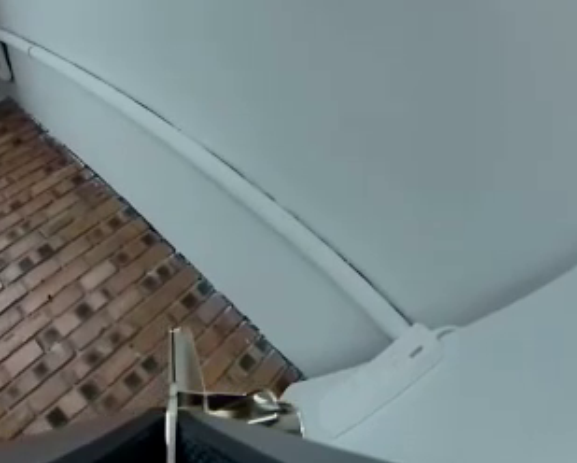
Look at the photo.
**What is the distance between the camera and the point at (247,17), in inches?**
13.8 in

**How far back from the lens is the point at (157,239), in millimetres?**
801 mm

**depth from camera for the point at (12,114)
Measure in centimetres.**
80.7 cm

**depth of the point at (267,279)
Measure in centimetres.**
63.7 cm

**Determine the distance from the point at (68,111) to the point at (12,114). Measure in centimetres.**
52.4 cm

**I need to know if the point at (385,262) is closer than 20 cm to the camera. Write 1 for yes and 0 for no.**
0

